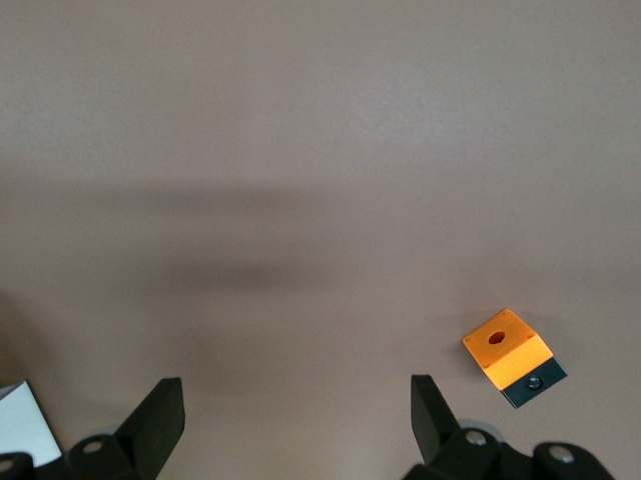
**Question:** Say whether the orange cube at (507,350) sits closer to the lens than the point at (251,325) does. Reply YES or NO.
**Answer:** YES

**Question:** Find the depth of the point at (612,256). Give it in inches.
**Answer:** 18.4 inches, roughly.

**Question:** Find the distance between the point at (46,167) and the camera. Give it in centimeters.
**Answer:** Maybe 46.2 centimeters.

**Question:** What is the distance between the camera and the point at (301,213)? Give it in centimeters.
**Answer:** 46.6 centimeters, roughly.

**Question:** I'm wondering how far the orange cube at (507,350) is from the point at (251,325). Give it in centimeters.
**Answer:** Looks like 30.7 centimeters.

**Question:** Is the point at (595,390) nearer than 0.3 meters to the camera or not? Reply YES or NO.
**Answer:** NO

